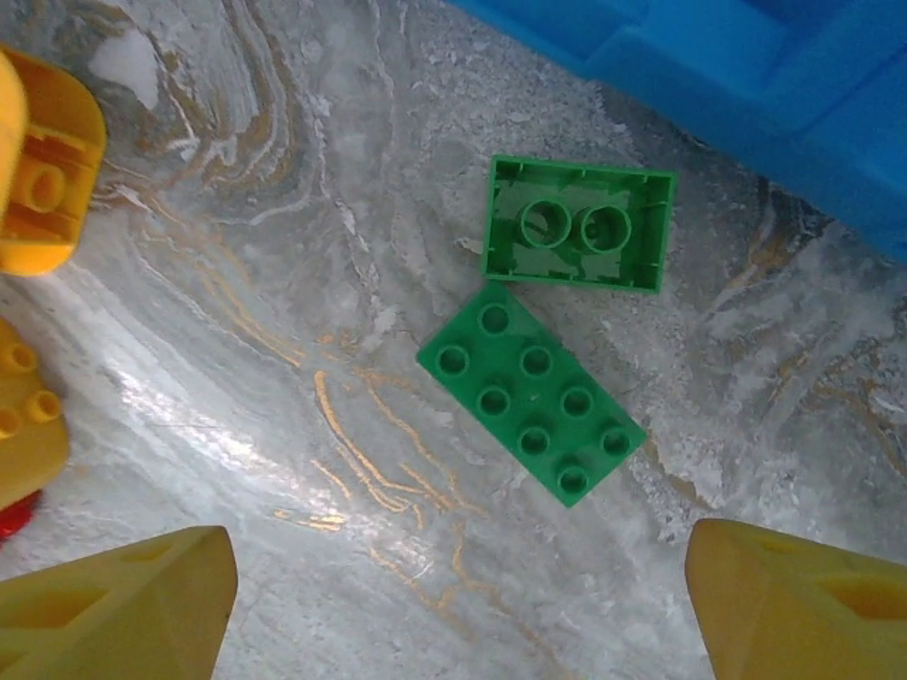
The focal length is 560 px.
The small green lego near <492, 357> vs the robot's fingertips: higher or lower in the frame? Higher.
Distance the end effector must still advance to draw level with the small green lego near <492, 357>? 7 centimetres.
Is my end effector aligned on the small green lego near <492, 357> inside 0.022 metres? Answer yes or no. Yes.
